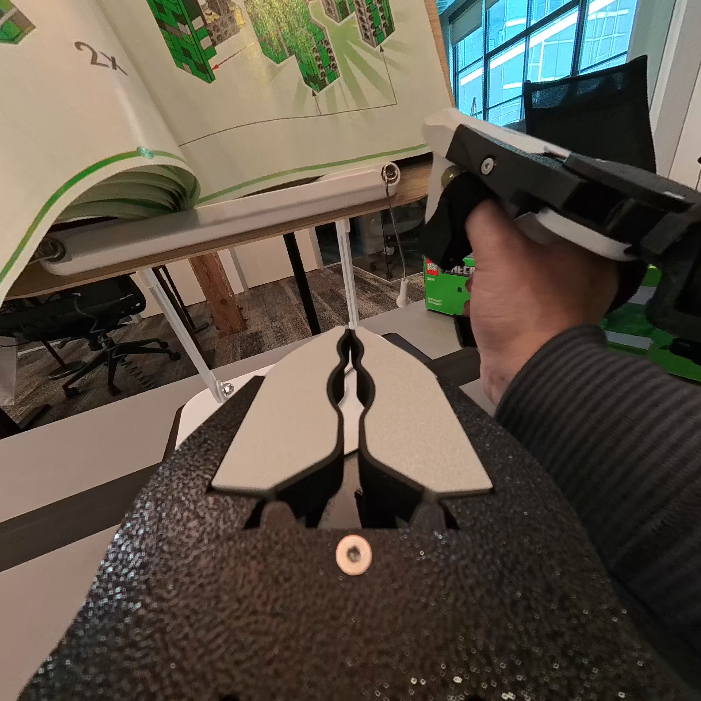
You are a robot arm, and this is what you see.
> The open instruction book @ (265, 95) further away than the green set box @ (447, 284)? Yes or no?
No
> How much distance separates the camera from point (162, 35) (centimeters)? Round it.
15 cm
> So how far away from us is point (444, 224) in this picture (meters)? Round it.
0.16 m
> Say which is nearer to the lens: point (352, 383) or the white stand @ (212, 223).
The white stand @ (212, 223)
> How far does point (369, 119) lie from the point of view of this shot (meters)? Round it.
0.19 m
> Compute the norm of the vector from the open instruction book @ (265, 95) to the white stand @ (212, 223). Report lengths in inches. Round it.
3 in
